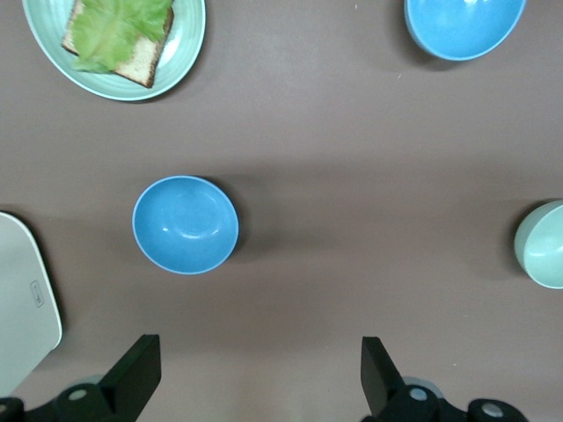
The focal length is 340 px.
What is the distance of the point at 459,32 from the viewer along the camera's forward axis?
1.365ft

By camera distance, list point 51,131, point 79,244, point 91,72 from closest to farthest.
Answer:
point 91,72, point 51,131, point 79,244

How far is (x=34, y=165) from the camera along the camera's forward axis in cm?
45.4

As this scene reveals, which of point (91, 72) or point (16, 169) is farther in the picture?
point (16, 169)

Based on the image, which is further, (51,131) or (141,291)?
(141,291)

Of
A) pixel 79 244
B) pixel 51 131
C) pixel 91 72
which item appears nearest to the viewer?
pixel 91 72

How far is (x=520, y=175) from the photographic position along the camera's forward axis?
1.609ft

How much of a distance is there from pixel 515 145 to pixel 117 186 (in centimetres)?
56.0

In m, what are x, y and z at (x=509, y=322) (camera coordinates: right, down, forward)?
(0.380, 0.181, 0.569)

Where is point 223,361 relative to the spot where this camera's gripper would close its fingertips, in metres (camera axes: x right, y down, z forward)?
(-0.090, 0.183, 0.402)

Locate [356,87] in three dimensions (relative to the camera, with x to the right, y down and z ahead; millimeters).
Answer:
(94, -166, 442)

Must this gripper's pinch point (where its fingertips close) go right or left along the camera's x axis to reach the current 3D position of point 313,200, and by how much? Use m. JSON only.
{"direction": "right", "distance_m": 0.052}

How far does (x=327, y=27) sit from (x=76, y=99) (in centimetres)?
33.0

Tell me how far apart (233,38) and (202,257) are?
28.5cm

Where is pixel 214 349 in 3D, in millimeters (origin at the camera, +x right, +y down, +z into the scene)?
(-115, 221, 558)

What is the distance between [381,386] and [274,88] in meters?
0.393

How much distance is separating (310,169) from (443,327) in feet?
1.157

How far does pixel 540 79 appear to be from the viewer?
0.450 metres

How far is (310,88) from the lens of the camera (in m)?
0.440

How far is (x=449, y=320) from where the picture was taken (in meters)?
0.562

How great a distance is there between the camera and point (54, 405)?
0.099 meters

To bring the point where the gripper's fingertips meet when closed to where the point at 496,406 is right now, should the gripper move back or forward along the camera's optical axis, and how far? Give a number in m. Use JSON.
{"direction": "back", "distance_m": 0.070}

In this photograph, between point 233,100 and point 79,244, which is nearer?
point 233,100

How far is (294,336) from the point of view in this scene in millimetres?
557

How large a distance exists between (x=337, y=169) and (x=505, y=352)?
1.475 ft

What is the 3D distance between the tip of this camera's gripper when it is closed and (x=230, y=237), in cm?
30.3

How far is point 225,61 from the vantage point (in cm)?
42.6
